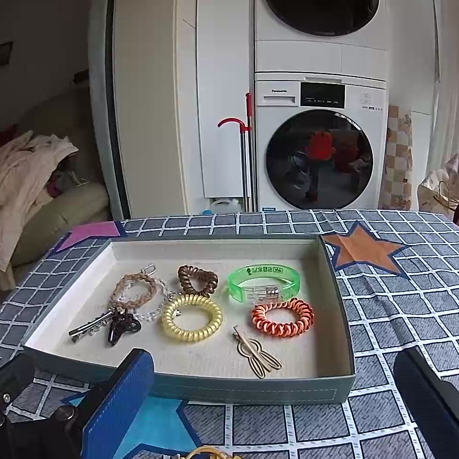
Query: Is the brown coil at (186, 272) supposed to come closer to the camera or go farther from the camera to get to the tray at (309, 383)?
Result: closer
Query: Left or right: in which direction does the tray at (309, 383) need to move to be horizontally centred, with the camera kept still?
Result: left
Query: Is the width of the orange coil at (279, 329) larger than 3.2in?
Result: No.
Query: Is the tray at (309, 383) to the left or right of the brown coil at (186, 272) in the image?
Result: right
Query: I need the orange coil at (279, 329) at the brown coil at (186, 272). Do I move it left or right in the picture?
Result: left
